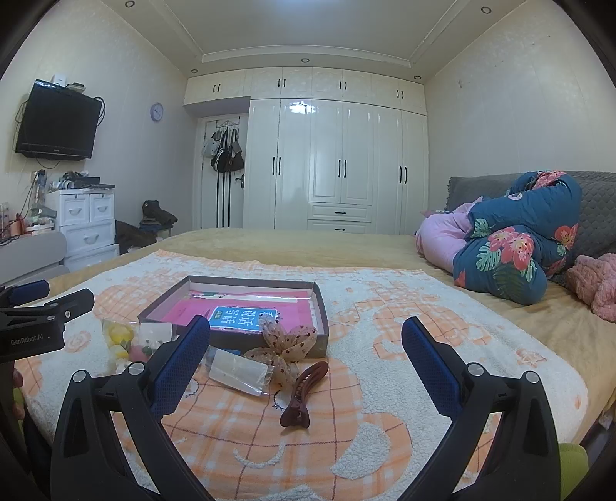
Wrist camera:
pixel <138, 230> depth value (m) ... 1.6
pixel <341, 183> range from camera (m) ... 2.8
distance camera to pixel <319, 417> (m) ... 0.2
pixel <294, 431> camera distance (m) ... 0.2
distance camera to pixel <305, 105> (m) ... 2.6
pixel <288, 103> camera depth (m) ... 2.5
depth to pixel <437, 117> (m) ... 2.3
